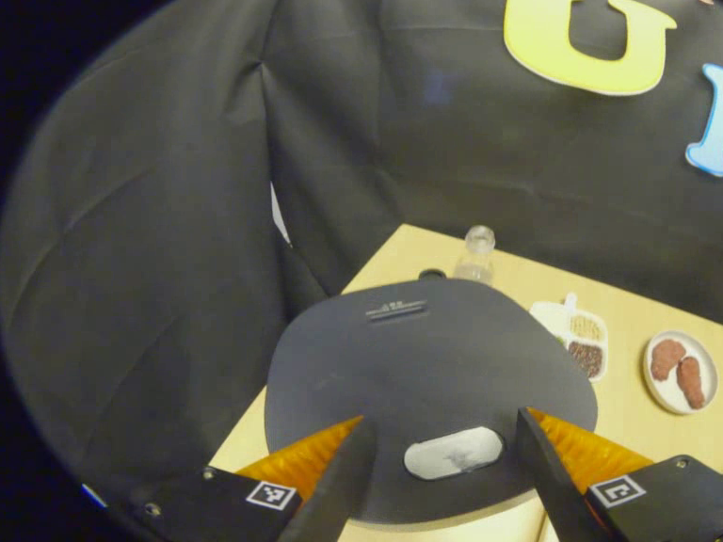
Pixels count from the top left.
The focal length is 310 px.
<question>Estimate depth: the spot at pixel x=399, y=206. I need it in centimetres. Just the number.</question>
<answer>74.5</answer>
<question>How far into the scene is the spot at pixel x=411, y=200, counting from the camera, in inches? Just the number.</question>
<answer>28.1</answer>
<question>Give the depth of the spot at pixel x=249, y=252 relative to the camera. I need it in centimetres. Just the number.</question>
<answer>79.5</answer>
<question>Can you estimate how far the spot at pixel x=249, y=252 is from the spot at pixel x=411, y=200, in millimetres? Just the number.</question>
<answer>457</answer>
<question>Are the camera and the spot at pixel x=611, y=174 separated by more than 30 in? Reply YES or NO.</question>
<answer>NO</answer>
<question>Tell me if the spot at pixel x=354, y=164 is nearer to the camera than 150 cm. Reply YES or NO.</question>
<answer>YES</answer>
